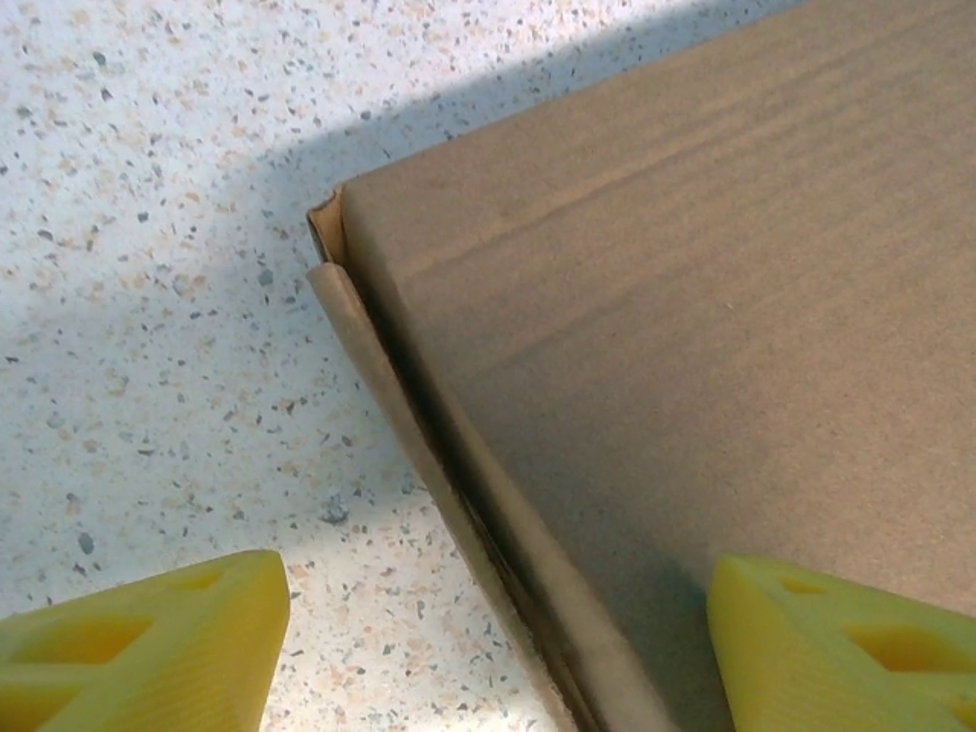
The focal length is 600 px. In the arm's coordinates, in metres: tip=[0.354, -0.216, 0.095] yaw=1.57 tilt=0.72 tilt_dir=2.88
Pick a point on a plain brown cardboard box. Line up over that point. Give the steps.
Plain brown cardboard box: pixel (656, 319)
Spot straight below the gripper: (433, 542)
Gap right in the picture: about 0.037 m
Gap up in the picture: about 0.050 m
Picture right, in the arm's axes = (cos(yaw), sin(yaw)) = (cos(1.57), sin(1.57)) = (0.001, 1.000)
Picture up, in the arm's axes = (-sin(yaw), cos(yaw)) = (-1.000, 0.001)
Move = gap right * picture right + gap up * picture up = 0.037 * (0.001, 1.000) + 0.050 * (-1.000, 0.001) = (-0.050, 0.037) m
Goal = tip + move = (0.354, -0.216) + (-0.050, 0.037) = (0.304, -0.179) m
Length of the move = sqrt((-0.050)^2 + 0.037^2) = 0.062 m
Lined up before the move (within 0.02 m)? 0.062 >= 0.02, so no
